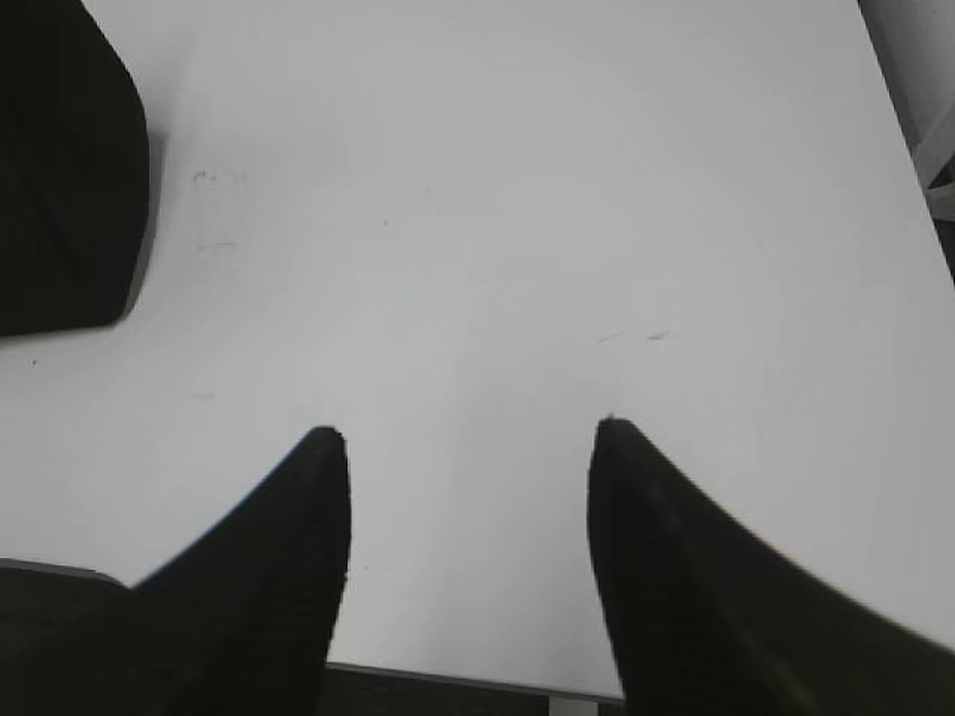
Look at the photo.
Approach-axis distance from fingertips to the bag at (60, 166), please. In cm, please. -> Looks like 22.2 centimeters.
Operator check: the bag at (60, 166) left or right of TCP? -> Should be left.
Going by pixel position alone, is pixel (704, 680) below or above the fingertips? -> In the 2D image, pixel (704, 680) is below the fingertips.
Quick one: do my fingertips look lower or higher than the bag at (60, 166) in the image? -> The fingertips are lower in the image.
